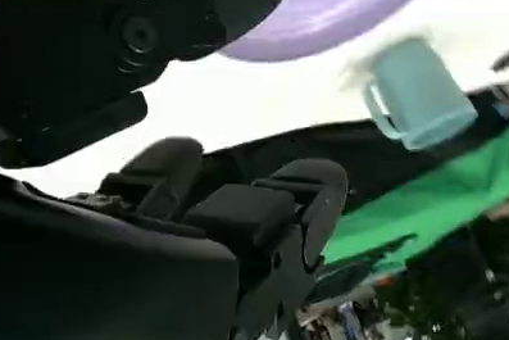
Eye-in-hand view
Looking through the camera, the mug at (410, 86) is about 51 centimetres away.
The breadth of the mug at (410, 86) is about 9 centimetres.
